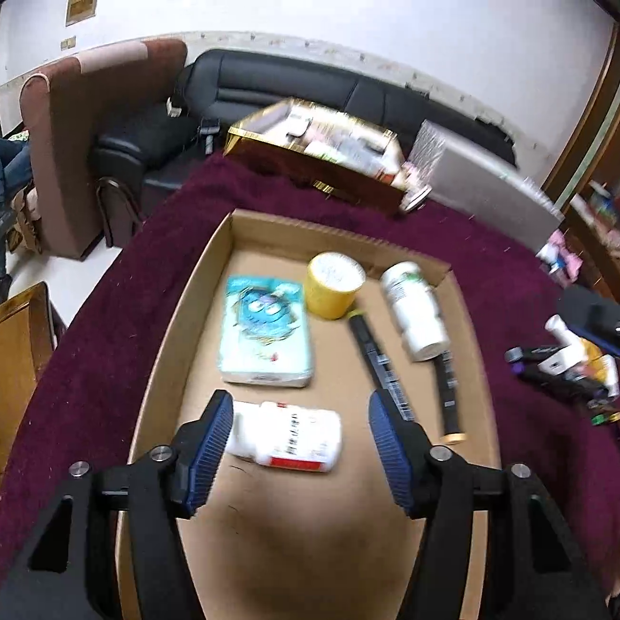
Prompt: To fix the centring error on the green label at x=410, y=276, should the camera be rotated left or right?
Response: right

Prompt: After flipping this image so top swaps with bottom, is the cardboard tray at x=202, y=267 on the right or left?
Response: left

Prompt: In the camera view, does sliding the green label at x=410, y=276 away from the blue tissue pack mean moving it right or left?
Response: right

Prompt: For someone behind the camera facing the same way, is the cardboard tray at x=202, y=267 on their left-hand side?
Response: yes

